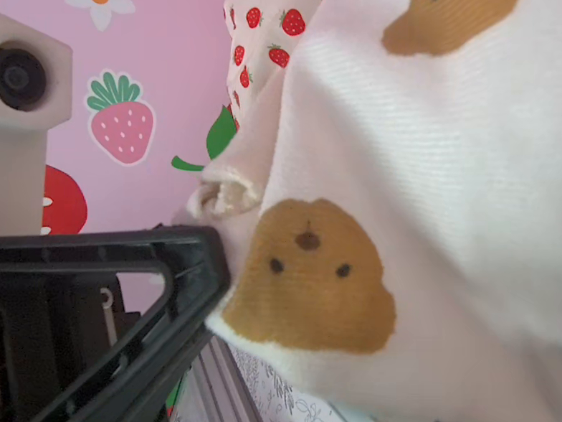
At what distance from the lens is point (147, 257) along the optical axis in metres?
0.124

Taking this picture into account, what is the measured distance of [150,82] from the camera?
56.5 centimetres

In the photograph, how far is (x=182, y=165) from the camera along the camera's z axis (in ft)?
1.994

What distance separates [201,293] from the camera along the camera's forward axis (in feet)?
0.371

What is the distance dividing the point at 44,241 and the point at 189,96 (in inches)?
18.62

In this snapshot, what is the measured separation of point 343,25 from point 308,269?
0.204 ft

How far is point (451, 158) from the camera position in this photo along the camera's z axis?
0.104 m

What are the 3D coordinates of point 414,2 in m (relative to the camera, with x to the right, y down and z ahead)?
(0.034, -0.048, 0.114)

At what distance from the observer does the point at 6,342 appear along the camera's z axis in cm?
13.6

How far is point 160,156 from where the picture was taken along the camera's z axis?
59.6cm

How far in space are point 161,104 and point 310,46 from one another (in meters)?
0.483

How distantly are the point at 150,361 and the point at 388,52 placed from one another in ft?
0.290

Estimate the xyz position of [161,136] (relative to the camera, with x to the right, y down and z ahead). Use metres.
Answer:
(-0.136, -0.084, 0.590)

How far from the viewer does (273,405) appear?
46.8 cm

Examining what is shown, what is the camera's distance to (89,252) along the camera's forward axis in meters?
0.129

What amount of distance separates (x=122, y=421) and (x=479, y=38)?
0.406ft

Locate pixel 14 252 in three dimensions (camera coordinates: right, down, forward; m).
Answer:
(-0.068, 0.010, 0.136)
